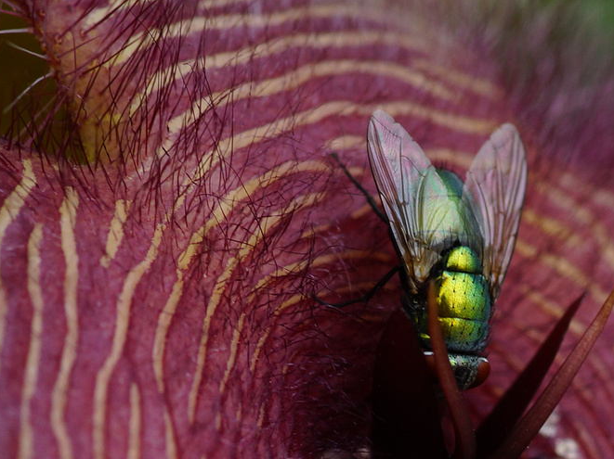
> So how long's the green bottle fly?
About 1.0 centimeters
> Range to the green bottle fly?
About 7.2 centimeters
